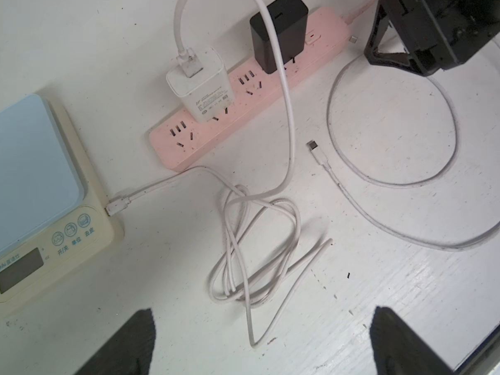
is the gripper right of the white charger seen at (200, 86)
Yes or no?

Yes

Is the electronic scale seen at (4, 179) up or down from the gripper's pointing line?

Down

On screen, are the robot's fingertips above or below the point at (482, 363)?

Above

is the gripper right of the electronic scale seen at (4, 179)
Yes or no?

Yes

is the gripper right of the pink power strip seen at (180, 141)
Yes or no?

Yes

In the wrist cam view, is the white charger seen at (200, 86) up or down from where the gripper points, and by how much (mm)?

Up by 41 mm

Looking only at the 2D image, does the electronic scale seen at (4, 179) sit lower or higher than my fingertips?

Higher

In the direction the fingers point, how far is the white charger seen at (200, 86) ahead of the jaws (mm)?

163 mm

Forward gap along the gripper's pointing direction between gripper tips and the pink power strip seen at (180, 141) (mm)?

193 mm

